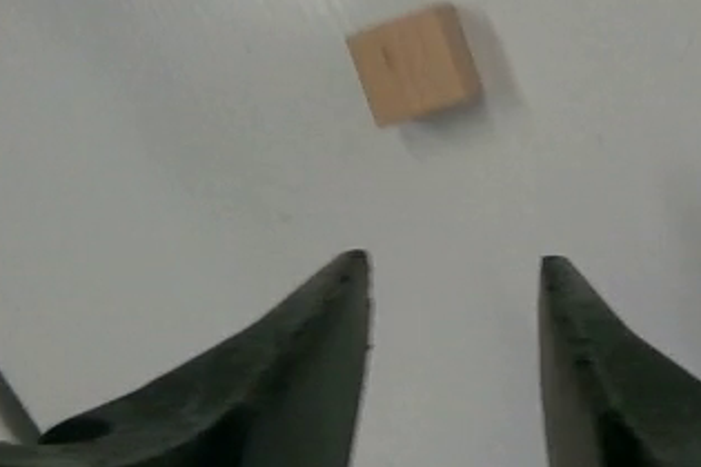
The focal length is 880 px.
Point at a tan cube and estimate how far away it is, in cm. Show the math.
Position in the image: (412, 58)
Opposite edges: (399, 18), (430, 113)
Span in pixels = sqrt((430 - 399)^2 + (113 - 18)^2) = 100 px
Actual span: about 3.0 cm
Distance = focal length * actual span / span in pixels = 880 * 3.0 / 100 = 26.4 cm
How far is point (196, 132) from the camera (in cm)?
30.7
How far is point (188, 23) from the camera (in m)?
0.299
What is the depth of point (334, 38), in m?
0.293
